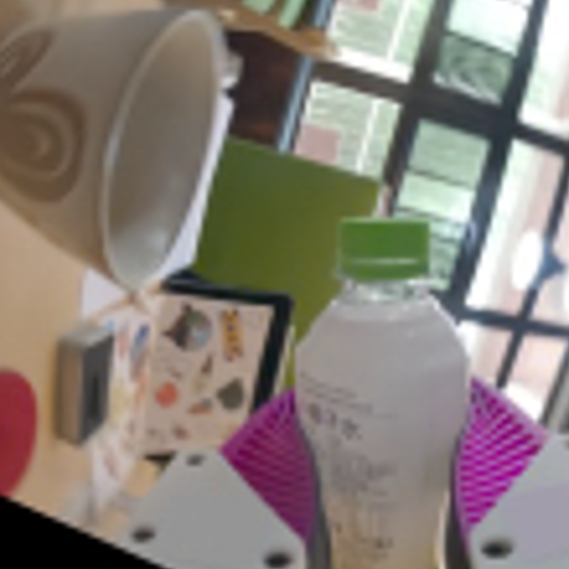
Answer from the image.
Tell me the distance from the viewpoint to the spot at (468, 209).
2.90 meters
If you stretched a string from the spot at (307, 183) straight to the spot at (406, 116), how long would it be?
2.01 meters
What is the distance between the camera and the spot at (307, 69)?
2.65 meters
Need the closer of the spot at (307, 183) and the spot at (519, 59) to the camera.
The spot at (307, 183)
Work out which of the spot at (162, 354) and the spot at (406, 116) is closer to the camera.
The spot at (162, 354)
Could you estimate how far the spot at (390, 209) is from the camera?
2.98 meters
